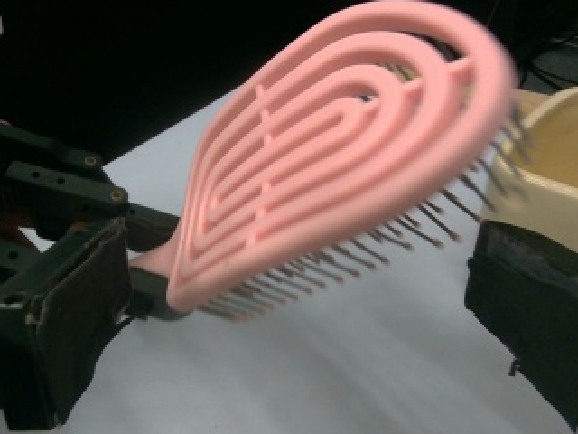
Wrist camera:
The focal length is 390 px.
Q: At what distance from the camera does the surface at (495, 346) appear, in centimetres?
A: 23.2
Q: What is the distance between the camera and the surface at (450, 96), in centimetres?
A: 8.6
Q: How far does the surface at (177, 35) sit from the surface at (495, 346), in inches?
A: 45.0
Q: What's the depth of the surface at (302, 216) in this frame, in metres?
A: 0.097
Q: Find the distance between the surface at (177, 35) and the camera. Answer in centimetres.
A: 110.4
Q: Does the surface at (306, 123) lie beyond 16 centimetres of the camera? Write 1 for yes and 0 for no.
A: 0
